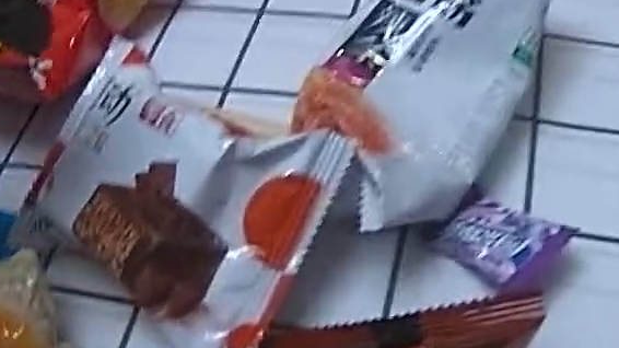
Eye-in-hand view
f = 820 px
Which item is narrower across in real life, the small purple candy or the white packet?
small purple candy
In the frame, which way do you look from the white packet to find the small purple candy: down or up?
down
